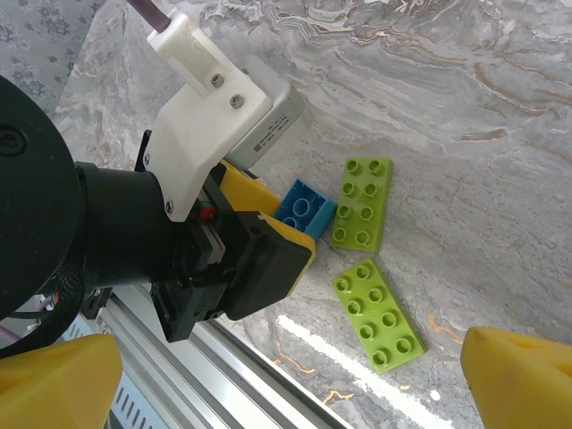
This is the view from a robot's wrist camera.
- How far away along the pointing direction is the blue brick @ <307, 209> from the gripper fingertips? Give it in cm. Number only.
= 16.0
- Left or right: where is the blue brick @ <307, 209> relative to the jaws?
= right
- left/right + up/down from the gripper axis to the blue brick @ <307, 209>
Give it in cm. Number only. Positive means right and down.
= +1.4, +3.2
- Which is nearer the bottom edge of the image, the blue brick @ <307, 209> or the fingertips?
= the fingertips
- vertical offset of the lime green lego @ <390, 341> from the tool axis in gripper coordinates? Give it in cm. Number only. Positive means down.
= +8.2
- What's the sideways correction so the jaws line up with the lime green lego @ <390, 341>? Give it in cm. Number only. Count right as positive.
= +6.0
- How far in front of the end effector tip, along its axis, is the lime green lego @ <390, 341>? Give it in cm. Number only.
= 8.3
